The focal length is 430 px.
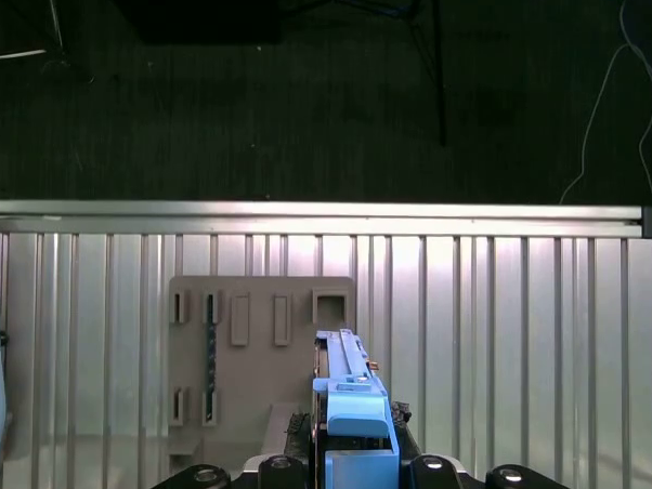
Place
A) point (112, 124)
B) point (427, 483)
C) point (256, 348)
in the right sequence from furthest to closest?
1. point (112, 124)
2. point (256, 348)
3. point (427, 483)

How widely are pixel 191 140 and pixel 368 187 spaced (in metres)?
0.562

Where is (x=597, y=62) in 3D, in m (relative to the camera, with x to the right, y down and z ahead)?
(0.864, -0.582, 1.376)

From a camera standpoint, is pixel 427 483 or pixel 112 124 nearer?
pixel 427 483

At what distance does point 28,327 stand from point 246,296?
0.251 metres

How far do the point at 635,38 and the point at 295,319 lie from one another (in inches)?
61.56

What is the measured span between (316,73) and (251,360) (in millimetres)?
1090

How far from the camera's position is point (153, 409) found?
0.473m

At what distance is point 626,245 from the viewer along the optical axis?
0.503 metres

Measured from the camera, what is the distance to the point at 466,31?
1359 millimetres

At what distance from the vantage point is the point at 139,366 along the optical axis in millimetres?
475

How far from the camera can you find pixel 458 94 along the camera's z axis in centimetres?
134.4

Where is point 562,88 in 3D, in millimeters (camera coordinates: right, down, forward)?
(747, -495, 1363)

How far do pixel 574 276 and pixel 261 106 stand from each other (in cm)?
106.5

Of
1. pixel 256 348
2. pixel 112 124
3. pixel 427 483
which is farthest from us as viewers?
pixel 112 124

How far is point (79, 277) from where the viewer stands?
478 millimetres

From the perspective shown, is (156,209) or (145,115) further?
(145,115)

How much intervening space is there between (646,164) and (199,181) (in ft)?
4.584

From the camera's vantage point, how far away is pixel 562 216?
19.67 inches

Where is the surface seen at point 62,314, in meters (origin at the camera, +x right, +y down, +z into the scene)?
(-0.298, 0.079, 0.475)

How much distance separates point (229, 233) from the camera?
487mm

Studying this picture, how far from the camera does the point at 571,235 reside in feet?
1.641

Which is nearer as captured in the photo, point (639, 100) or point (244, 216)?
point (244, 216)
